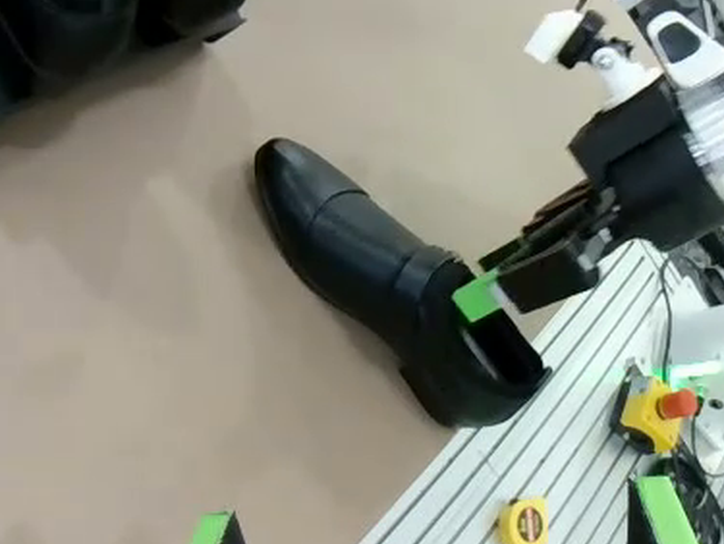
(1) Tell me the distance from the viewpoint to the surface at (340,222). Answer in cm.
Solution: 49.9
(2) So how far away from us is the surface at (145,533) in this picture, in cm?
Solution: 40.6
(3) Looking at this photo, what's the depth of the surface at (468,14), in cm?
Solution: 74.4
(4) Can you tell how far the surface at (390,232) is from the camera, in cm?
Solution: 50.3
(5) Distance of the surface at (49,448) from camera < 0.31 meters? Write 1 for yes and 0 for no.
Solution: 0
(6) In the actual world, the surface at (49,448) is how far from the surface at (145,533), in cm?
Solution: 8.0
